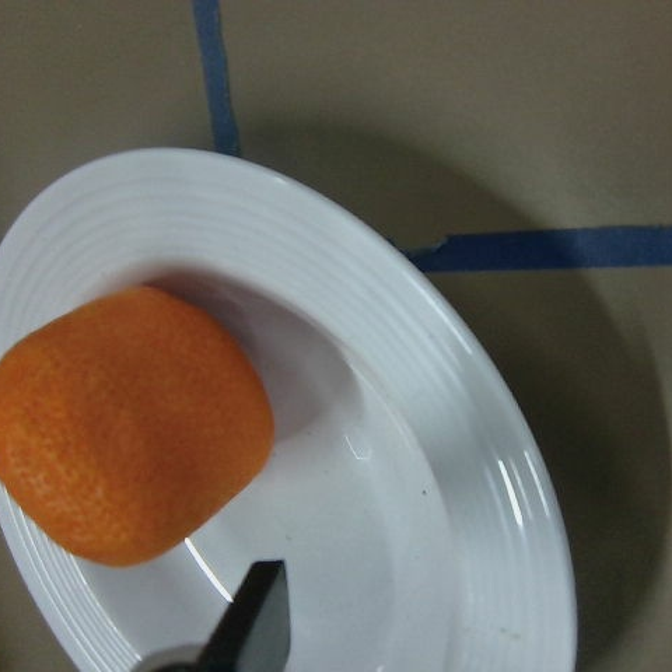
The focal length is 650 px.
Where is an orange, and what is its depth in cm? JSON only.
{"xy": [128, 413], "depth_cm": 15.9}
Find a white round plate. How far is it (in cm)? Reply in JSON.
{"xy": [401, 497], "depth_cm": 19.5}
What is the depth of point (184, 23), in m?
0.193
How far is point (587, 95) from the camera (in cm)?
15.0
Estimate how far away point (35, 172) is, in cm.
23.8
